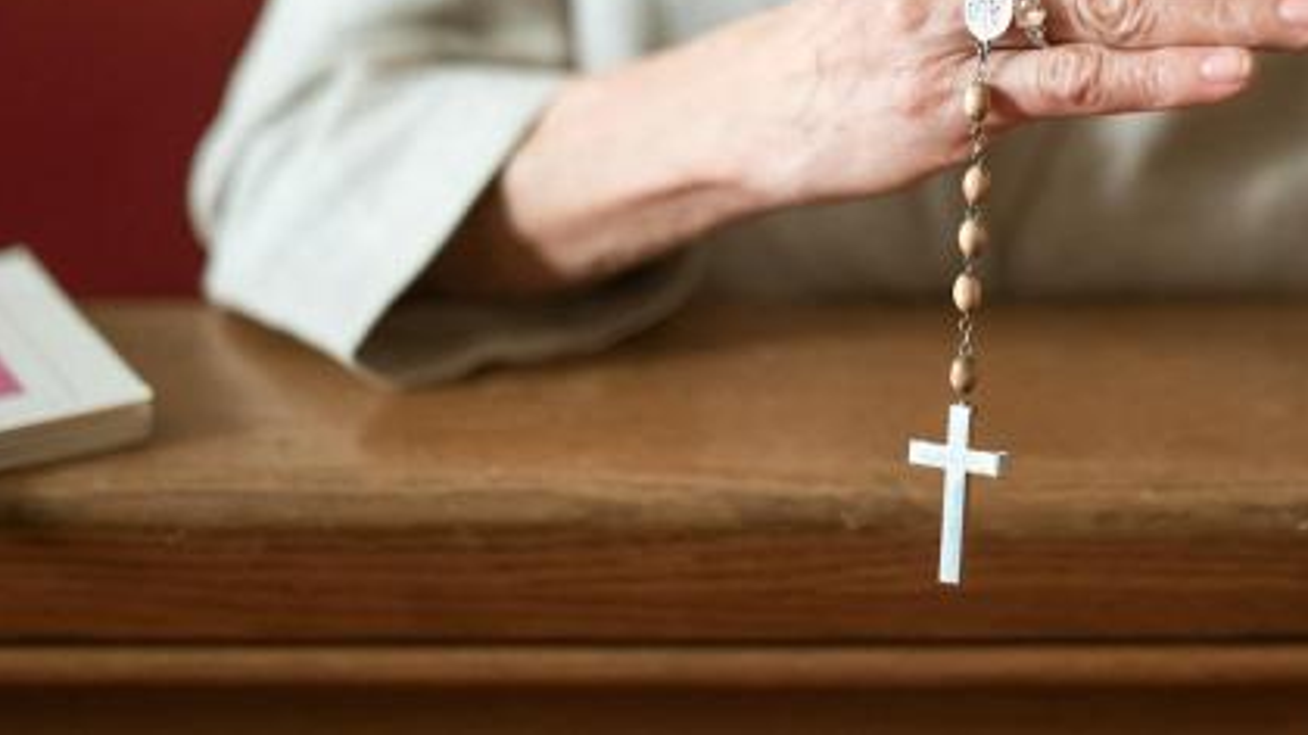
- Give the depth of the white cross pendant relative to the camera. (Unit: inches) Roughly is fine.
- Approx. 33 inches
- depth from camera for point [929, 540]
(Unit: inches) Roughly is fine.
- Approx. 34 inches
- What's the z-distance of point [1147, 151] from the camera (inches)? Roughly is fine.
- Approx. 43 inches
- Depth to point [540, 506], please. (Unit: inches) Roughly is fine.
- Approx. 34 inches
- depth from camera for point [512, 219]
(Unit: inches) Roughly is fine.
- Approx. 40 inches
- Length of the straight line joining point [929, 540] and point [512, 219] (inches)? Roughly is fine.
- Approx. 8 inches
